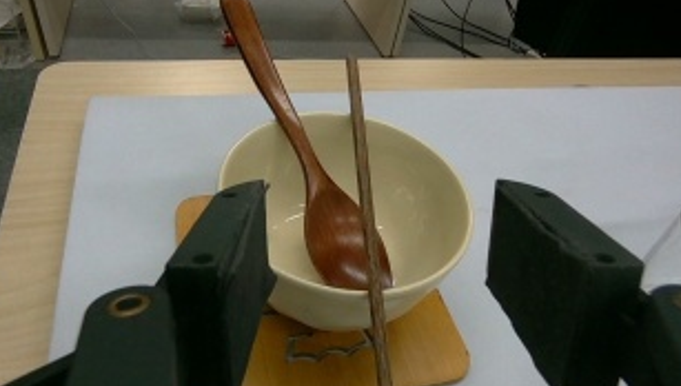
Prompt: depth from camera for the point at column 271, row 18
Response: about 2001mm

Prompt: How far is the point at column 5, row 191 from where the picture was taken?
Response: about 1109mm

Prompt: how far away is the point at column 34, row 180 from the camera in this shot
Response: about 316mm

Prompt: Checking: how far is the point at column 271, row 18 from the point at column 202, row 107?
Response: about 1773mm

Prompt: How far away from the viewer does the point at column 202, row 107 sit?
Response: about 368mm

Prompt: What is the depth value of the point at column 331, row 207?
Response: about 247mm

